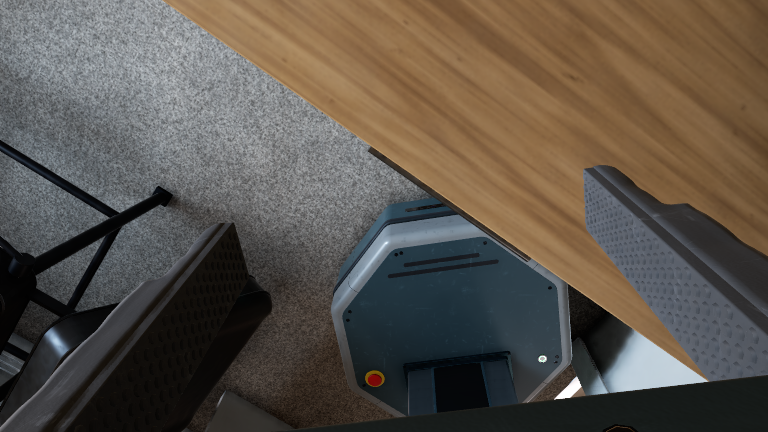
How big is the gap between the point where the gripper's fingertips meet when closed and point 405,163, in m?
0.285

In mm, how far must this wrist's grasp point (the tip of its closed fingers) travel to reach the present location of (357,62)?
285

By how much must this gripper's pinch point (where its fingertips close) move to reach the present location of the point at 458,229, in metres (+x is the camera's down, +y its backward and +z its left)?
(0.026, -1.006, -0.154)

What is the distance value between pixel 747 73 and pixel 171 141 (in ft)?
4.240

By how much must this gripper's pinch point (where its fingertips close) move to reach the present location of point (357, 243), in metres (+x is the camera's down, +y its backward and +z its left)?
(0.071, -1.302, 0.081)

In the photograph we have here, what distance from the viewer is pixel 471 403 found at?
117.7 centimetres

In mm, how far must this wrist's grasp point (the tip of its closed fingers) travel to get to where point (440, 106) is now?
281

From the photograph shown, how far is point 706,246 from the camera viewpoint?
0.421ft

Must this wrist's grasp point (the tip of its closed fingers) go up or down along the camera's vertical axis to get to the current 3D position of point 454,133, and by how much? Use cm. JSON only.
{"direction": "up", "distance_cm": 7.4}

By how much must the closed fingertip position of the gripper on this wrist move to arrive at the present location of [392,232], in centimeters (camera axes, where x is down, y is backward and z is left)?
(3.4, -103.9, -1.0)

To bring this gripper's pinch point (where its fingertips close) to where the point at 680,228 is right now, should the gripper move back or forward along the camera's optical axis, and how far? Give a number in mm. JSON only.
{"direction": "back", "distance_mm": 70}

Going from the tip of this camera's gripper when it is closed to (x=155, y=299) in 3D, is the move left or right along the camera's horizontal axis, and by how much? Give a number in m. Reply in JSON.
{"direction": "left", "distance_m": 0.072}

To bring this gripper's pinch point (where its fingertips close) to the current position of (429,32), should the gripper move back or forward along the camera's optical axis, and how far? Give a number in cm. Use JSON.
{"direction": "forward", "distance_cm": 24.1}

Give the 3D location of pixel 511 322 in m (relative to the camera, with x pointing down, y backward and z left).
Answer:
(0.246, -1.283, -0.295)

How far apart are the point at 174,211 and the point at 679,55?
4.352ft

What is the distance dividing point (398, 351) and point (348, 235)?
0.350 meters

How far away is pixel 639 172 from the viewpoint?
0.483 meters

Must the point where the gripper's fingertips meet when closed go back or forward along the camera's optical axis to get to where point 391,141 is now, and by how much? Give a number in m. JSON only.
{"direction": "forward", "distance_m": 0.274}

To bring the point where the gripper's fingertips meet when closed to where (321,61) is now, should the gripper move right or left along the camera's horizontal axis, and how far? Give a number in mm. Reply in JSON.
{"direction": "left", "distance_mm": 61}

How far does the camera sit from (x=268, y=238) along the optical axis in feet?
4.970
